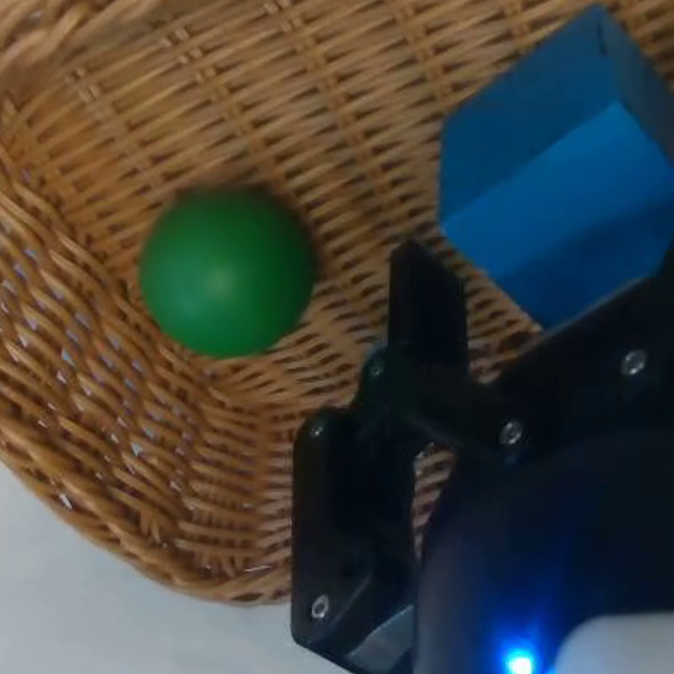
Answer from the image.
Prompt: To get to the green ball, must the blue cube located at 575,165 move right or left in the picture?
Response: Left.

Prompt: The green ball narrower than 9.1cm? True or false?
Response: True.

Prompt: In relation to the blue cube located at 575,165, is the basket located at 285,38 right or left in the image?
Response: Left.

